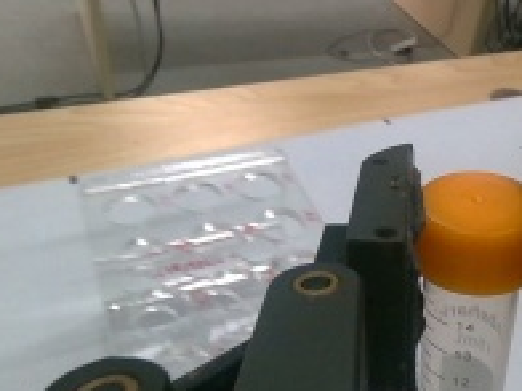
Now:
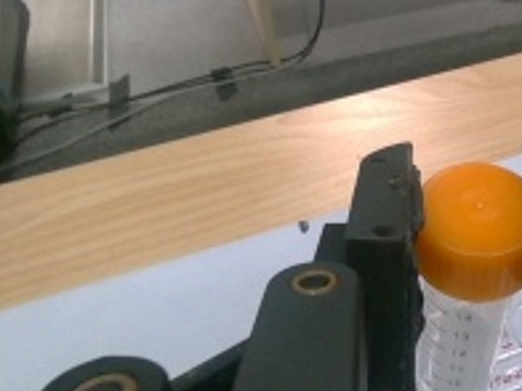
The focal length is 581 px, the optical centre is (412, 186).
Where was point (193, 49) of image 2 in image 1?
[16, 75]
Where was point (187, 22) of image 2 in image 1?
[13, 48]
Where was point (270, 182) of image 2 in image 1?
[54, 155]
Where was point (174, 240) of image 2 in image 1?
out of view
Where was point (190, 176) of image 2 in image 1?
out of view
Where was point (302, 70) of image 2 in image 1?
hidden
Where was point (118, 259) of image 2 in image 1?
out of view
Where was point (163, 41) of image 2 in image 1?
out of view
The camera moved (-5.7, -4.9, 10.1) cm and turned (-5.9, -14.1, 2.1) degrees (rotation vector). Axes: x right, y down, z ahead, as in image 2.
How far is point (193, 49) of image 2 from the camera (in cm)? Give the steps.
Same point in image 1: (16, 75)
Lens distortion: small
Without the rotation = (16, 75) rotated by (5.9, 14.1, -2.1) degrees = (188, 40)
Shift in y = 40 - 49 = -9 px, too small to triangulate
Estimated depth ≈ 161.2 cm
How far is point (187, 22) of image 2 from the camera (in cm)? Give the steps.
Same point in image 1: (13, 48)
Lens distortion: small
Without the rotation = (13, 48) rotated by (5.9, 14.1, -2.1) degrees = (184, 15)
Shift in y = 15 - 22 = -7 px, too small to triangulate
Estimated depth ≈ 172.3 cm
